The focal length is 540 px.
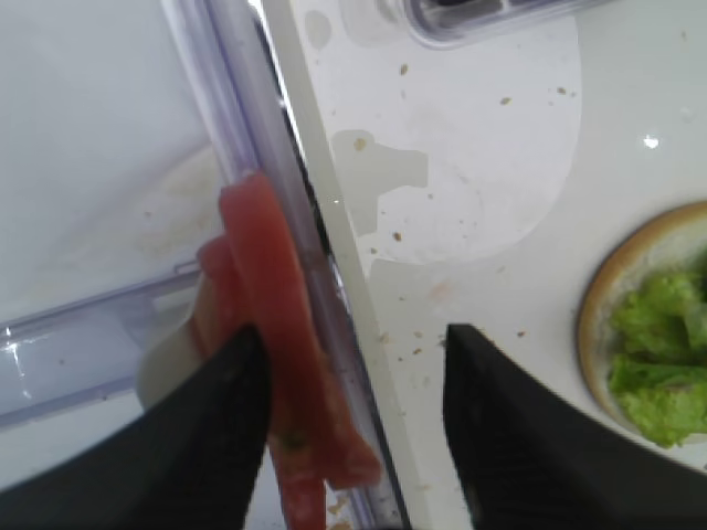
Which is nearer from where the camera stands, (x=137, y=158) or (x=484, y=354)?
(x=484, y=354)

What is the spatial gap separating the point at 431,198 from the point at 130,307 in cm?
10.2

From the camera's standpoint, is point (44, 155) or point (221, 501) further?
point (44, 155)

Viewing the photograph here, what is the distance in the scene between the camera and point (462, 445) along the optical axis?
0.352ft

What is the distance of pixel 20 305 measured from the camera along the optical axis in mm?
168

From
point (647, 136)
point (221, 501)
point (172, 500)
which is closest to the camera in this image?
point (172, 500)

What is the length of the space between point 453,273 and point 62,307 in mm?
126

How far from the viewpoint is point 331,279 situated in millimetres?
178

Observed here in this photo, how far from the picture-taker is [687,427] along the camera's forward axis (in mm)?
190

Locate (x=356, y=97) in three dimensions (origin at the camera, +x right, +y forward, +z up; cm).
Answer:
(0.0, 16.0, 4.2)

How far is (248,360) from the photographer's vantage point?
10.1 centimetres

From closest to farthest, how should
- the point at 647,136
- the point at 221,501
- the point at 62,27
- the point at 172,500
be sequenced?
1. the point at 172,500
2. the point at 221,501
3. the point at 62,27
4. the point at 647,136

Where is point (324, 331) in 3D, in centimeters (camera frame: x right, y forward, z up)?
(-1.0, 18.5, -3.2)

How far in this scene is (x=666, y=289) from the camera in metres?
0.17

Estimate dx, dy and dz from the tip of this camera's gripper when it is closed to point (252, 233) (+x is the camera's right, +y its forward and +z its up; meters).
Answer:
(-0.022, -0.008, 0.029)

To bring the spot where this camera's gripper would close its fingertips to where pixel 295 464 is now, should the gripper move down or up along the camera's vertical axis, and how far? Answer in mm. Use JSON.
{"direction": "down", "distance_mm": 23}

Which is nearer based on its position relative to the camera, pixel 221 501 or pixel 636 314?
pixel 221 501

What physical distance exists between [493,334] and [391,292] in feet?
0.14

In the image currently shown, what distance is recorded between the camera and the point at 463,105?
16.5 cm

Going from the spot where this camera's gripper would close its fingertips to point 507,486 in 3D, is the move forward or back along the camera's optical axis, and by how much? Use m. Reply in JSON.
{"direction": "back", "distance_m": 0.039}

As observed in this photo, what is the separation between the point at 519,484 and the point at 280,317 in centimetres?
5.7

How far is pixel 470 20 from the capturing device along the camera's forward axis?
6.19 inches

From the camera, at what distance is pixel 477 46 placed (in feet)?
0.53

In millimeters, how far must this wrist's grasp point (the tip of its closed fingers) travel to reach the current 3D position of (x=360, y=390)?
76

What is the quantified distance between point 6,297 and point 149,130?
69 millimetres

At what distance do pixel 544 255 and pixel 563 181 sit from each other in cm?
2.6

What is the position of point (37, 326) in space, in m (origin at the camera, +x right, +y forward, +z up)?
(-0.099, 0.171, -0.027)
